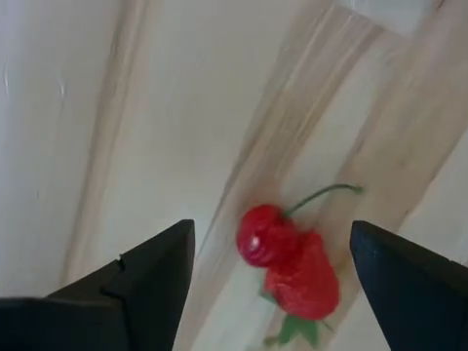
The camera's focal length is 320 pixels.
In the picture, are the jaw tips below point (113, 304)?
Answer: no
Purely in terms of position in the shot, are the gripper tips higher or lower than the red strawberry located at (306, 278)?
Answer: higher
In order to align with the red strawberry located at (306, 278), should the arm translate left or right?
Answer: right
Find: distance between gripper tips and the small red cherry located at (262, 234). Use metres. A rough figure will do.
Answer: 0.02
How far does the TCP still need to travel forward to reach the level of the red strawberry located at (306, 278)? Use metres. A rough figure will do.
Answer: 0.01
